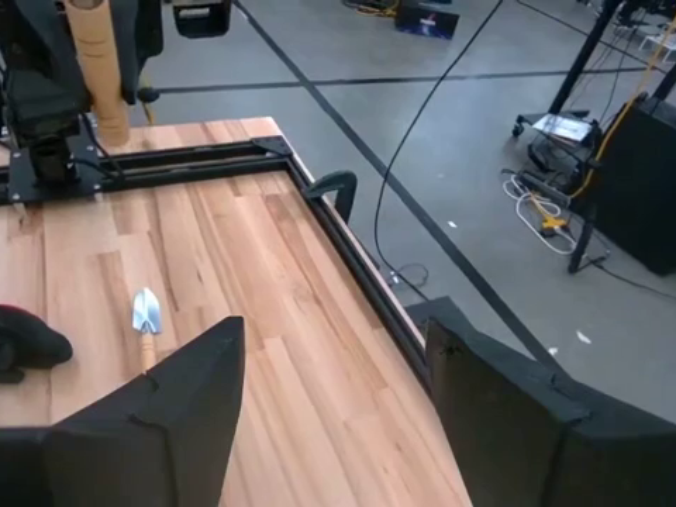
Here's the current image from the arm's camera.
> Depth-wise, the surface at (x=417, y=158) or the surface at (x=199, y=190): which comes first? Tell me briefly.
Closer: the surface at (x=199, y=190)
> At what distance from the camera does the surface at (x=662, y=111) appear? No need to be exact. Answer in a sentence.
The depth is 2.1m.
> Does the surface at (x=410, y=210) lie beyond 1.3m of the camera? (yes/no)
yes
> Estimate depth: the surface at (x=468, y=158). No need to be exact. Answer in a sentence.
I'd estimate 2.8m.
> What's the camera's distance to the surface at (x=423, y=64)? No need to be exact. Tell me briefly.
Depth: 3.8m.
> From where this photo was taken, how far away is the surface at (x=382, y=247)? No need to be exact. Tell me briefly.
About 2.0m from the camera.
